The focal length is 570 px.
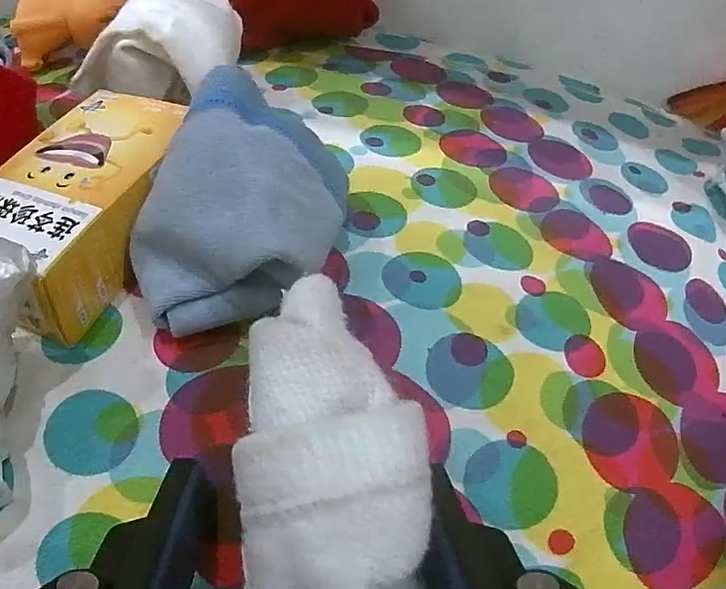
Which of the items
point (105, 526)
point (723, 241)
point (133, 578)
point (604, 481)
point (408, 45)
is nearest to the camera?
point (133, 578)

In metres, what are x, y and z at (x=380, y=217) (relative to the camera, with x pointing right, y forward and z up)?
(0.006, 0.193, 0.026)

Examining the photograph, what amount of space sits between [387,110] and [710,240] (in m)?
0.151

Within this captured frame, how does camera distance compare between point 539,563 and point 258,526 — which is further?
point 539,563

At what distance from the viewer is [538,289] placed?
0.584ft

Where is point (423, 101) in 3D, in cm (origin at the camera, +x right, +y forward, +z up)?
(2.9, 25.3, 8.8)

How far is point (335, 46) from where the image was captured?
0.288 meters

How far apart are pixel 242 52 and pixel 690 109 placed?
0.831 ft

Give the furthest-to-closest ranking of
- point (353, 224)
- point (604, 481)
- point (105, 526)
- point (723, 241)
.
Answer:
point (723, 241)
point (353, 224)
point (604, 481)
point (105, 526)

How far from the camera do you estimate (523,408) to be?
0.147 m

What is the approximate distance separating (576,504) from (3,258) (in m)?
0.147

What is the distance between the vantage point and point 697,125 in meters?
0.286

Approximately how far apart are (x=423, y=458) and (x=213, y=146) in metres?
0.093

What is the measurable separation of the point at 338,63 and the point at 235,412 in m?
0.200

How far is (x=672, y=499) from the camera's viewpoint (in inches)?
5.16

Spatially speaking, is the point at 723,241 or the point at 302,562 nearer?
the point at 302,562

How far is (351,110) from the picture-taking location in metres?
0.241

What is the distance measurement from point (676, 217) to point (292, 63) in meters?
0.192

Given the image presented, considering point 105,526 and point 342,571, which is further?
point 105,526

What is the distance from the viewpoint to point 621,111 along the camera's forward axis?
27.9cm

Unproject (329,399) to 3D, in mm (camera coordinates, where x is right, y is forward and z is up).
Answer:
(-5, 93, -17)

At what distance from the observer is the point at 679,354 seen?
6.54 inches

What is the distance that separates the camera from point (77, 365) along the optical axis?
14.1cm
